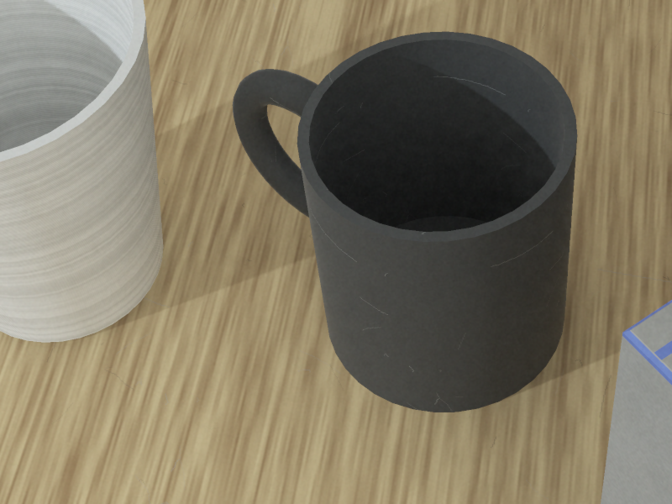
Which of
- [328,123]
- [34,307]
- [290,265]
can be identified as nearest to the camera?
[328,123]

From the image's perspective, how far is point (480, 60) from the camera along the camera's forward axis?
0.379 metres

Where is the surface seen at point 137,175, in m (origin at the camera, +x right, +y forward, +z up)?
(-0.054, 0.387, 0.021)

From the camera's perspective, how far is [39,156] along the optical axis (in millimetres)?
346

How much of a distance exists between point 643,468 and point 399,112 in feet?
0.626

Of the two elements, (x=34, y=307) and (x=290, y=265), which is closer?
(x=34, y=307)

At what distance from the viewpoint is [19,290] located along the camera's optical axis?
395mm

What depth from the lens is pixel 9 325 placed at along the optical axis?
419 mm

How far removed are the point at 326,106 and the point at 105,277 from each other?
84 millimetres

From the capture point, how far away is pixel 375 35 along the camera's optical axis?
1.613ft

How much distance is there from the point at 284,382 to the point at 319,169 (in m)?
0.068

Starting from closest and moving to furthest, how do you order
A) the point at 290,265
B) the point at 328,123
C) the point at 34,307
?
the point at 328,123 → the point at 34,307 → the point at 290,265

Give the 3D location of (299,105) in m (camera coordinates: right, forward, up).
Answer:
(-0.010, 0.382, 0.039)

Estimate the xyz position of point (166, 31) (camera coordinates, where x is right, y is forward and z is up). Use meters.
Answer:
(-0.060, 0.502, 0.078)

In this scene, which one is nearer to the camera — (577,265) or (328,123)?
(328,123)

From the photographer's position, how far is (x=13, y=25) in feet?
1.358

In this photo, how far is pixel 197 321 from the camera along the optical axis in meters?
0.426

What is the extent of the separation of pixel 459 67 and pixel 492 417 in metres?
0.097

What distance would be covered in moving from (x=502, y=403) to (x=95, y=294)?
0.120 meters

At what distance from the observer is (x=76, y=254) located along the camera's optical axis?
38.7 centimetres

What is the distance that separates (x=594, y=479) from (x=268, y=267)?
119mm

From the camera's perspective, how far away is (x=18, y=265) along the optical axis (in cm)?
38.3
